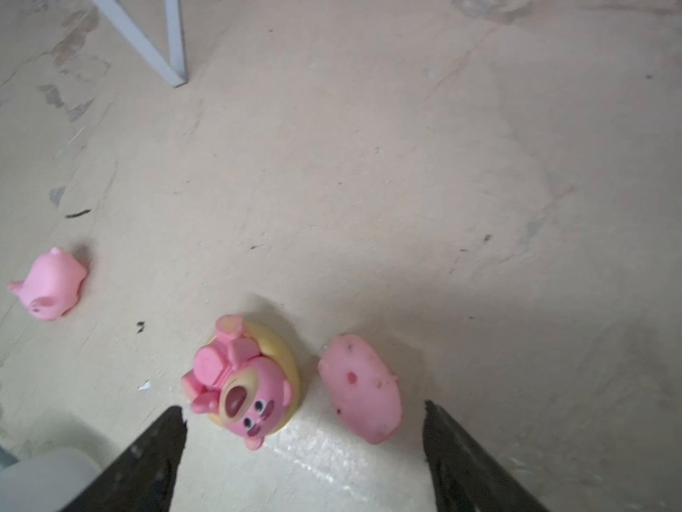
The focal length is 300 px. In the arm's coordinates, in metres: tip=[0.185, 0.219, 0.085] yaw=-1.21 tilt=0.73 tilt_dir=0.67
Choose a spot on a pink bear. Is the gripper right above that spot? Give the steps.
Pink bear: pixel (237, 385)
Going straight down, the gripper lands at: (327, 395)
Gap right in the image: about -0.041 m
Gap up in the image: about 0.005 m
Image right, in the arm's axes = (cos(yaw), sin(yaw)) = (cos(-1.21), sin(-1.21)) = (0.353, -0.936)
Image up, in the arm's axes = (-sin(yaw), cos(yaw)) = (0.936, 0.353)
Move = gap right * image right + gap up * image up = -0.041 * (0.353, -0.936) + 0.005 * (0.936, 0.353) = (-0.010, 0.040) m
New position = tip + move = (0.185, 0.219) + (-0.010, 0.040) = (0.175, 0.259) m
Distance to move = sqrt((-0.010)^2 + 0.040^2) = 0.041 m
Lined up (within 0.02 m)? 0.041 >= 0.02, so no
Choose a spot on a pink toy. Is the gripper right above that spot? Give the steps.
Pink toy: pixel (48, 292)
Going straight down, the gripper lands at: (327, 395)
Gap right in the image: about -0.191 m
Gap up in the image: about 0.052 m
Image right, in the arm's axes = (cos(yaw), sin(yaw)) = (cos(-1.21), sin(-1.21)) = (0.353, -0.936)
Image up, in the arm's axes = (-sin(yaw), cos(yaw)) = (0.936, 0.353)
Move = gap right * image right + gap up * image up = -0.191 * (0.353, -0.936) + 0.052 * (0.936, 0.353) = (-0.019, 0.197) m
New position = tip + move = (0.185, 0.219) + (-0.019, 0.197) = (0.166, 0.416) m
Distance to move = sqrt((-0.019)^2 + 0.197^2) = 0.198 m
Lined up (within 0.02 m)? 0.198 >= 0.02, so no
